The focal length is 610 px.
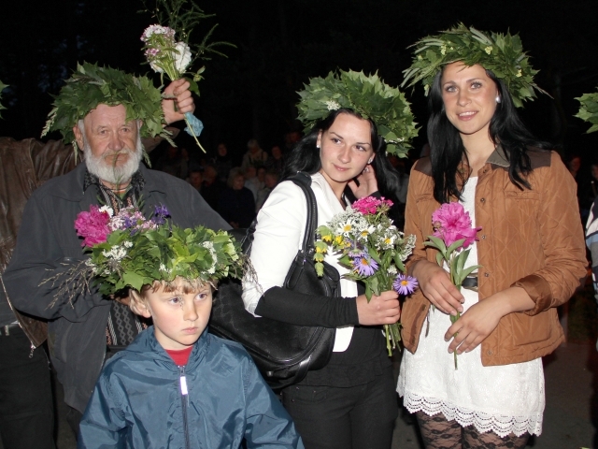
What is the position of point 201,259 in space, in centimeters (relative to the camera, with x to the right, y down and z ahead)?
(-41, 15, 254)

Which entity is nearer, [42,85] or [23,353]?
[23,353]

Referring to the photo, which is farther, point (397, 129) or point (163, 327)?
point (397, 129)

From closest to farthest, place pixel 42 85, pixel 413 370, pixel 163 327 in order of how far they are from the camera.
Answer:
pixel 163 327 < pixel 413 370 < pixel 42 85

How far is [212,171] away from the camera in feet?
41.0

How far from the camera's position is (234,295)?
327cm

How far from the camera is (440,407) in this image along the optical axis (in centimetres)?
315

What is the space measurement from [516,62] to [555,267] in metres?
1.09

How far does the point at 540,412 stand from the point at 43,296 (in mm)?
2534

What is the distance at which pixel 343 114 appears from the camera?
3361mm

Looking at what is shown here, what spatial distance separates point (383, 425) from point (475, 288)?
33.7 inches

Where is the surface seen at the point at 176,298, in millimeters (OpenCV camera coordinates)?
(-544, 329, 2688)

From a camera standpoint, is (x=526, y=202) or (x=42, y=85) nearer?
(x=526, y=202)

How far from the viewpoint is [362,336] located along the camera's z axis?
3.13 meters

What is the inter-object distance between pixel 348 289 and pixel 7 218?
210 centimetres

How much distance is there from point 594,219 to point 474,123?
2.54ft

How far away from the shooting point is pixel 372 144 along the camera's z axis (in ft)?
11.1

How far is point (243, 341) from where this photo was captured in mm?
3113

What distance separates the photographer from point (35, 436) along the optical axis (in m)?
3.56

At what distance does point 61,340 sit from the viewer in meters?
3.17

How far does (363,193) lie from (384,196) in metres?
0.14

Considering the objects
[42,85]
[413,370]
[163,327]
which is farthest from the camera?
[42,85]

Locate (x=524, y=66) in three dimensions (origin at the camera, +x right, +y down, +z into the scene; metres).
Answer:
(1.19, -0.83, 3.20)
